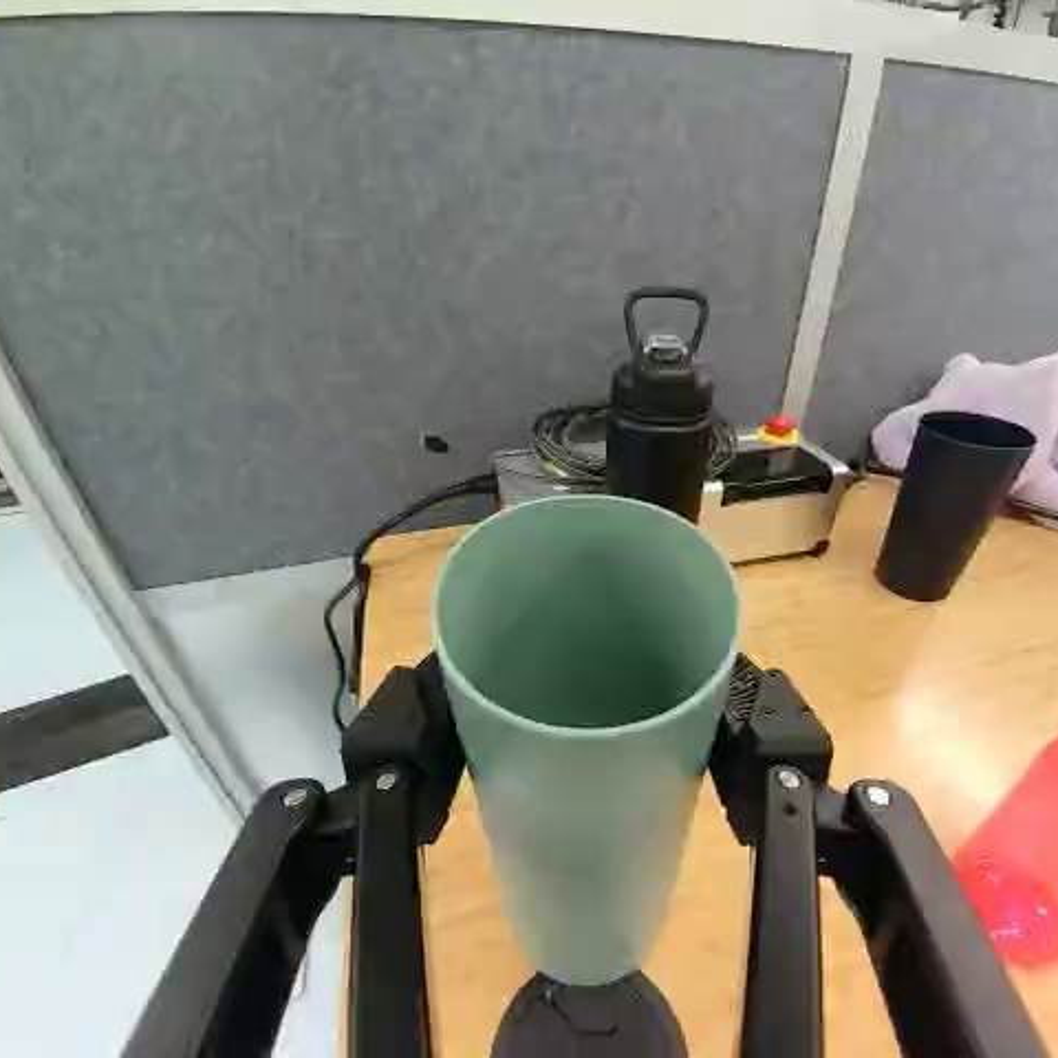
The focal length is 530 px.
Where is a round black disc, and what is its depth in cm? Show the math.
Position in the image: (591, 1026)
Opposite edges: (503, 1015), (675, 1015)
Apparent span = 675 - 503 = 172 px
True span ≈ 8.4 cm
Depth = focal length * true span / apparent span = 530 * 8.4 / 172 = 25.9 cm
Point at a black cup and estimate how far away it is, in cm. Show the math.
Position in the image: (951, 501)
Opposite edges: (922, 599), (983, 415)
Apparent span = sqrt((983 - 922)^2 + (599 - 415)^2) = 194 px
True span ≈ 17.9 cm
Depth = focal length * true span / apparent span = 530 * 17.9 / 194 = 48.9 cm
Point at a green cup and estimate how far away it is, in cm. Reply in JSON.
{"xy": [591, 849], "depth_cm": 12.6}
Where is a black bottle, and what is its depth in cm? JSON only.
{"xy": [660, 430], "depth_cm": 34.3}
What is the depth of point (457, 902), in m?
0.30
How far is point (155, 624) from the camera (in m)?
0.61
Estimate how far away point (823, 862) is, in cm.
11.1
